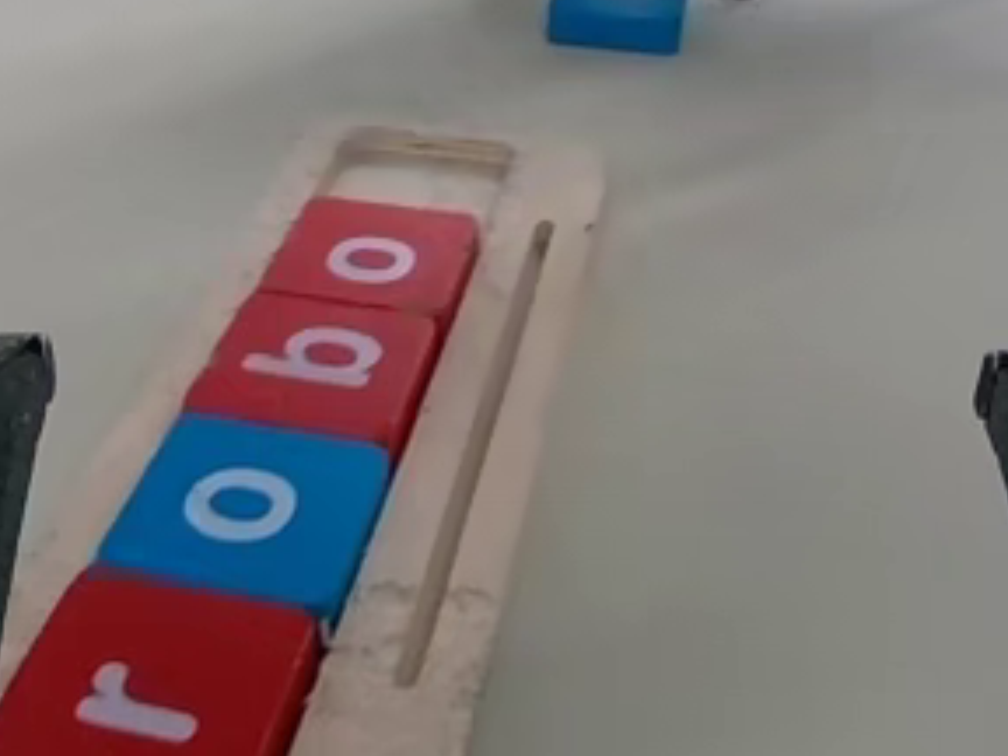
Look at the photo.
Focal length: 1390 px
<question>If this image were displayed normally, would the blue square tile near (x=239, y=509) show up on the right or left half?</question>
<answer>left</answer>
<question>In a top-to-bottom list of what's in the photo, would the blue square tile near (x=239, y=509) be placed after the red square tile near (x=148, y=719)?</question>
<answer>no</answer>
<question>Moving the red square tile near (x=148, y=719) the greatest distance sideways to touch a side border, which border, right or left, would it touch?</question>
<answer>right</answer>
